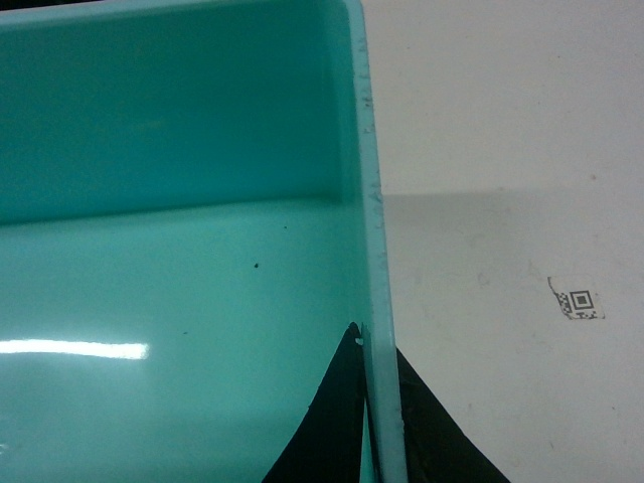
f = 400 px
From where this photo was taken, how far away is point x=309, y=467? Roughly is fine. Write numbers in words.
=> sixty-one millimetres
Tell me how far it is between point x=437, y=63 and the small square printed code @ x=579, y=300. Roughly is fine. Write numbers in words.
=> one hundred forty-six millimetres
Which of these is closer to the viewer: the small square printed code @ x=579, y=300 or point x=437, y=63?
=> the small square printed code @ x=579, y=300
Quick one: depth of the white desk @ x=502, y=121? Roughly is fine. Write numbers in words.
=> two hundred two millimetres
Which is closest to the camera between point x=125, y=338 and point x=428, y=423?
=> point x=428, y=423
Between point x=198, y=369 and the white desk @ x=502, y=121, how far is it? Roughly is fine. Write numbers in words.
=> one hundred eighty-five millimetres
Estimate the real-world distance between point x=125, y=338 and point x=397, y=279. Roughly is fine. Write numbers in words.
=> one hundred twenty millimetres
